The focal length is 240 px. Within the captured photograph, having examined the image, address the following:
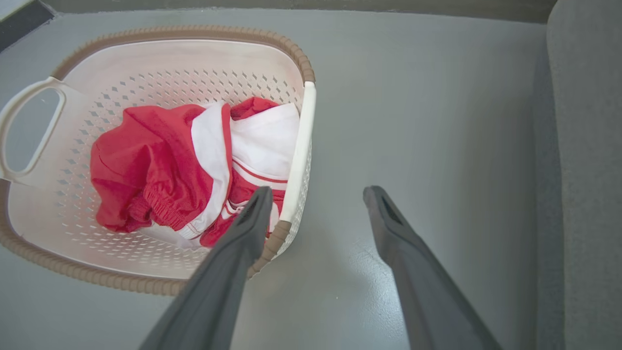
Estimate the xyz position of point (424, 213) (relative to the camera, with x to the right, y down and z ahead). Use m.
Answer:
(0.136, 0.048, 0.285)

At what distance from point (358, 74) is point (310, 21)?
135 mm

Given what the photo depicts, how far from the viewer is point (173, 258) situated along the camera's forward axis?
0.825 ft

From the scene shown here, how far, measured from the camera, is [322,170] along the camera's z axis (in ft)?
1.04

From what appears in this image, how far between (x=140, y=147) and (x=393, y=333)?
33.8 cm

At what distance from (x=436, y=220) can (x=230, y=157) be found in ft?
0.82

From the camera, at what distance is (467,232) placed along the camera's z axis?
0.27m

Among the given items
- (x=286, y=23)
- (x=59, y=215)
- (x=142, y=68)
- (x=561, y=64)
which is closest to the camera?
(x=561, y=64)

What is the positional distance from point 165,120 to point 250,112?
97 millimetres

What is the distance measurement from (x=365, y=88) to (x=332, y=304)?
0.968ft

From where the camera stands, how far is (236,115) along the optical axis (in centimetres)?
30.7

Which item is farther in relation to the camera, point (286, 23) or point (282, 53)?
point (286, 23)

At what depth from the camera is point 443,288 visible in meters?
0.06

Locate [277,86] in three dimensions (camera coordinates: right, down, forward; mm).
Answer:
(-39, -101, 274)

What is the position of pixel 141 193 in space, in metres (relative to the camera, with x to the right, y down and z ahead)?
(-0.197, 0.023, 0.270)

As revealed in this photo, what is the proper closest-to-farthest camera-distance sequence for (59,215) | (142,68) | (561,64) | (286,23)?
(561,64)
(59,215)
(142,68)
(286,23)

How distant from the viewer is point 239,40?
239 millimetres

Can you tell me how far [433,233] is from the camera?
27.6 centimetres

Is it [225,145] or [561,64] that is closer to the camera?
[561,64]

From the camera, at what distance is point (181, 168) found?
26.8 cm

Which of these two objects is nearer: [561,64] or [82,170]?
[561,64]

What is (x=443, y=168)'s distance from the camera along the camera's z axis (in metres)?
0.30

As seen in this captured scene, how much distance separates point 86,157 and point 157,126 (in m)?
0.10
